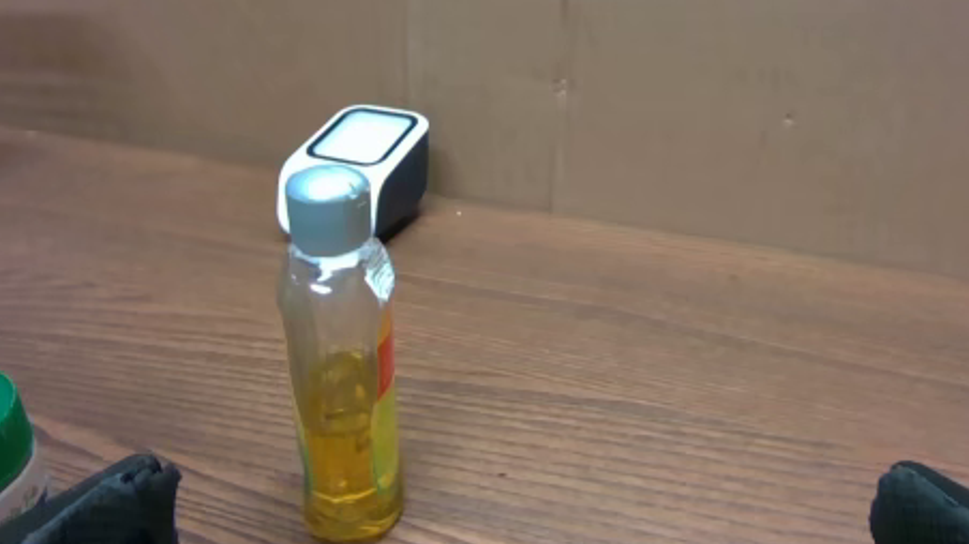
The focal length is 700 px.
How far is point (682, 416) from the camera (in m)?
0.400
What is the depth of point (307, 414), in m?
0.282
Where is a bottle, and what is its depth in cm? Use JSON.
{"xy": [337, 283], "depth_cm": 26.3}
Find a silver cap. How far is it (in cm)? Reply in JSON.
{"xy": [326, 189], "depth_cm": 25.4}
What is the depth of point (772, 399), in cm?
42.0
